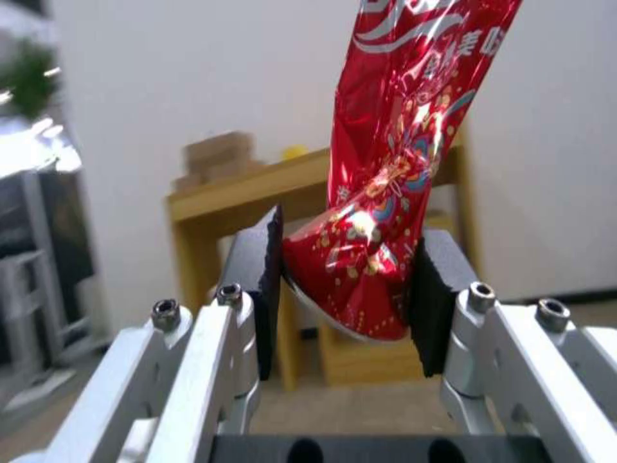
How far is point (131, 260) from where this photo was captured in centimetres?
213.9

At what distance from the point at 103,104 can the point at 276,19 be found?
1248 millimetres

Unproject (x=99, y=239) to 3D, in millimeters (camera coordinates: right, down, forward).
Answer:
(-1479, 38, 2183)

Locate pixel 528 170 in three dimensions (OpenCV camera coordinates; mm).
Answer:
(1101, -233, 1574)

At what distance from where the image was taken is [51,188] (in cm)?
246.9

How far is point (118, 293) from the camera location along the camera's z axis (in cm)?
219.2

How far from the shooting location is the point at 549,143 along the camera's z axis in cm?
153.8

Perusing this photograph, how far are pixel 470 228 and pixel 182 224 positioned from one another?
1308 mm

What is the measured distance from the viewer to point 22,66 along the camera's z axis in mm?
2254

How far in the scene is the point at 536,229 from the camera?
158.8 centimetres

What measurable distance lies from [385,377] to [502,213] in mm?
917

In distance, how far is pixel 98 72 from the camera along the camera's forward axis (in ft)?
6.72

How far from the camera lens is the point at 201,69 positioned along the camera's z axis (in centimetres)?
188.2

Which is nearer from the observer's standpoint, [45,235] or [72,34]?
[72,34]

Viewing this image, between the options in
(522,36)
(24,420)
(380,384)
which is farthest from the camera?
(24,420)

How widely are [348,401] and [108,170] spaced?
1.93 m

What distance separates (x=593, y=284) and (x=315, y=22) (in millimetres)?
1729

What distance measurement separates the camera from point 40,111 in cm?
231.3

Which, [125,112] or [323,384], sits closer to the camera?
[323,384]

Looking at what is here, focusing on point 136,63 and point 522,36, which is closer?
point 522,36

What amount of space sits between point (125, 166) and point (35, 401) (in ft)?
4.30

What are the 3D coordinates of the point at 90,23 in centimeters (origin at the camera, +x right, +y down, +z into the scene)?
(-142.8, -102.0, 202.5)

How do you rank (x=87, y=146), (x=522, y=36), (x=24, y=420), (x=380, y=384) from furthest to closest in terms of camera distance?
(x=87, y=146) → (x=24, y=420) → (x=522, y=36) → (x=380, y=384)
